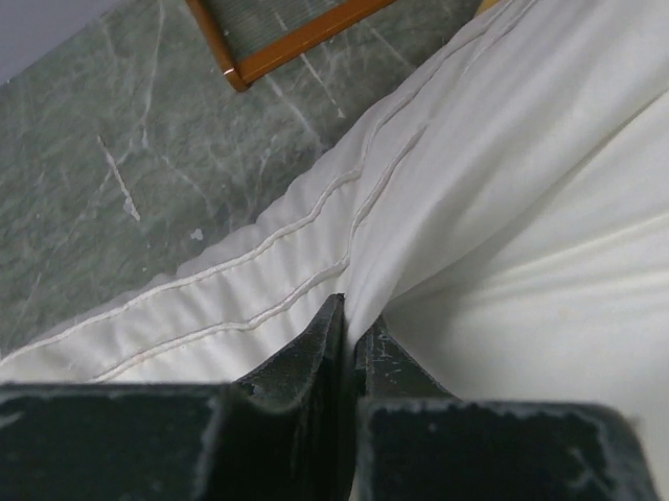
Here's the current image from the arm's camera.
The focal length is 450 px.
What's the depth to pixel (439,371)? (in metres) 0.154 metres, roughly.
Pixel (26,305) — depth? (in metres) Approximately 0.482 metres.
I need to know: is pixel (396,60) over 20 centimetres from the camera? yes
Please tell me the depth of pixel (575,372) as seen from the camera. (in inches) About 6.1 inches from the camera.
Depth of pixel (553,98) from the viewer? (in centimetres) Roughly 15.1 centimetres from the viewpoint.
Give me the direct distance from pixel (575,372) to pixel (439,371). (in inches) 2.0 inches
